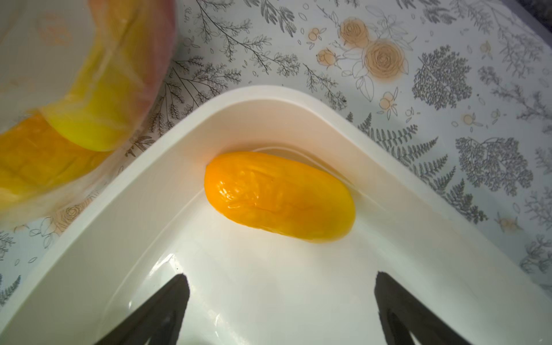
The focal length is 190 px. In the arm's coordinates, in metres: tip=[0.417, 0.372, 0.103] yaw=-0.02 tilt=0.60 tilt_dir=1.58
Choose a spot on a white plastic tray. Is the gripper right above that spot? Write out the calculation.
White plastic tray: at (279, 290)
Going straight down, the gripper lands at: (281, 245)
Offset right in the picture ≈ -0.002 m
Offset up in the picture ≈ -0.038 m
Picture right, in the arm's axes = (cos(yaw), sin(yaw)) = (cos(-0.02), sin(-0.02)) = (1.000, -0.020)
Picture up, in the arm's axes = (-sin(yaw), cos(yaw)) = (0.020, 1.000)
Move = offset right × picture right + offset up × picture up = -0.002 × (1.000, -0.020) + (-0.038) × (0.020, 1.000) = (-0.003, -0.038) m
New position = tip + move = (0.417, 0.372) + (-0.003, -0.038) = (0.414, 0.334) m
Distance to move = √((-0.003)² + (-0.038)²) = 0.038 m
Lined up (within 0.02 m)? 0.038 ≥ 0.02, so no
